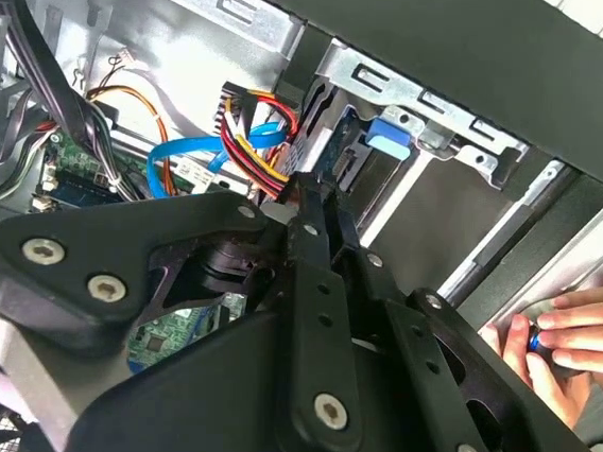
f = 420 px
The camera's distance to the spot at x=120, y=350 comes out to 7.0 centimeters.
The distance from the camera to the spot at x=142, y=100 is 28.3 centimeters.
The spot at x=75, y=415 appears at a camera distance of 5.8 centimeters.
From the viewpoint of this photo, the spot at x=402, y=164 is 17.3 centimeters away.
